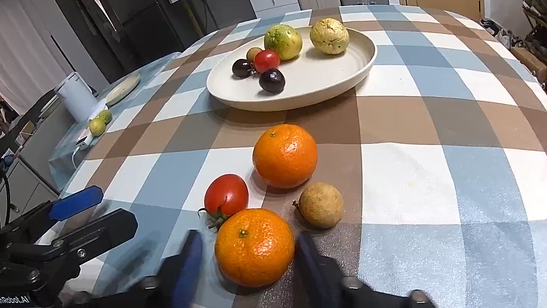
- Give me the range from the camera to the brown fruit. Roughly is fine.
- 12 cm.
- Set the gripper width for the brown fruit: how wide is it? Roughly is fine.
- 3 cm.
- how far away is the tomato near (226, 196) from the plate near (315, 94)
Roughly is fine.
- 11 cm.
